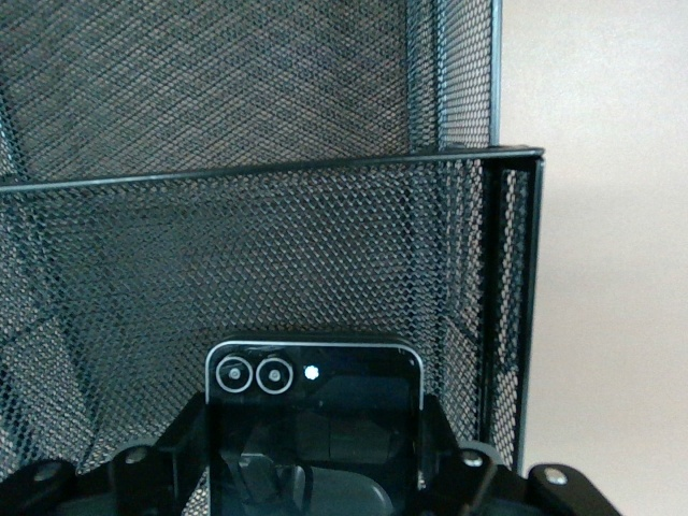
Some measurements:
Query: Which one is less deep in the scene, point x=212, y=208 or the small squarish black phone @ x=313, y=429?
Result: Of point x=212, y=208 and the small squarish black phone @ x=313, y=429, nearest the camera position is the small squarish black phone @ x=313, y=429.
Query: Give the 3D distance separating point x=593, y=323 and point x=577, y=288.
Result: The vector from point x=593, y=323 to point x=577, y=288 has a length of 1.4 in.
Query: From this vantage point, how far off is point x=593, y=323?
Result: Measured from the camera, point x=593, y=323 is 12.6 in away.
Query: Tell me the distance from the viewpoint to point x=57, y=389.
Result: The distance from the camera to point x=57, y=389 comes out to 10.1 in.
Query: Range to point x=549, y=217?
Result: Relative to the camera, point x=549, y=217 sits at a depth of 11.5 in.
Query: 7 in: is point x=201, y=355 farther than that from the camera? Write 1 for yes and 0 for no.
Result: 1
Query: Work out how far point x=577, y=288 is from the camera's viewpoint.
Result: Point x=577, y=288 sits 12.2 in from the camera.
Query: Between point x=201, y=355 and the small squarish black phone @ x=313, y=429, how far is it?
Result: The Euclidean distance from the small squarish black phone @ x=313, y=429 to point x=201, y=355 measures 6.7 in.
